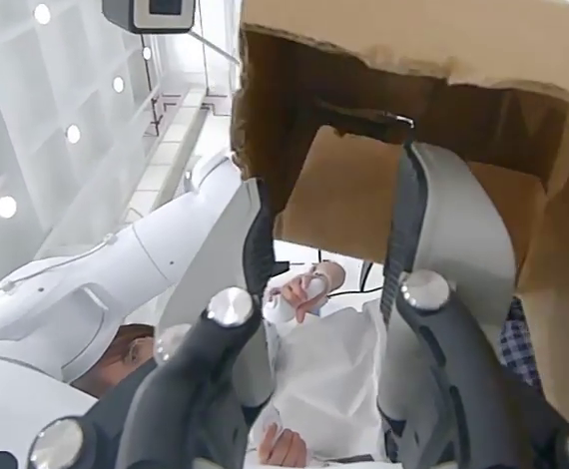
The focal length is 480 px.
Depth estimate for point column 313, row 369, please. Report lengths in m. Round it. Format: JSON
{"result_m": 1.03}
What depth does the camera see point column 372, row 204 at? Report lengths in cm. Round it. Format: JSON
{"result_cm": 14}
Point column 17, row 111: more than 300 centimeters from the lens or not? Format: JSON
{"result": true}
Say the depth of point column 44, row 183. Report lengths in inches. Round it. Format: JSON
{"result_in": 197}
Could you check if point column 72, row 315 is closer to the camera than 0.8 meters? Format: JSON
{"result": true}
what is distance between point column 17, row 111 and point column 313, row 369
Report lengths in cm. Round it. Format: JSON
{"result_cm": 460}
